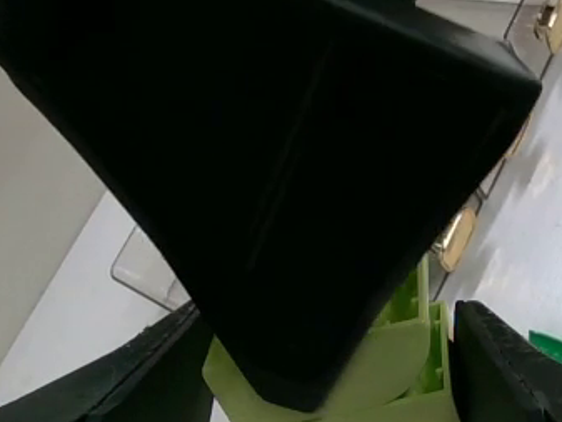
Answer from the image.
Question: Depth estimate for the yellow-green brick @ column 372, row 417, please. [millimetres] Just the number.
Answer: 128

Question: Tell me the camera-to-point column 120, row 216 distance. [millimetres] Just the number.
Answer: 618

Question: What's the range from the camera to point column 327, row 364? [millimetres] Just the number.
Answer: 111

